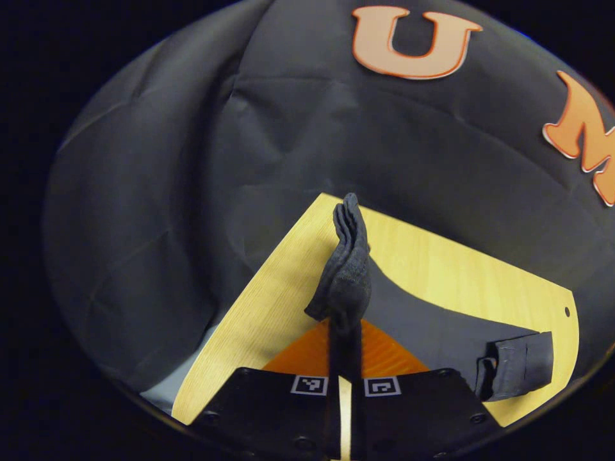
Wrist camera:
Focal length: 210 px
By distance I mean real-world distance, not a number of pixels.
Distance between the point at (x=355, y=375) and the point at (x=298, y=387) please
Answer: 2.7 centimeters
the depth at the point at (x=294, y=353)?
Answer: 9.1 centimeters
I want to know how far the point at (x=380, y=369) is from the point at (x=294, y=353).
Answer: 4.6 centimeters
Range to the point at (x=355, y=375)?
Answer: 6.9 centimeters
Depth reading at the point at (x=380, y=369)?
Answer: 7.0 centimeters
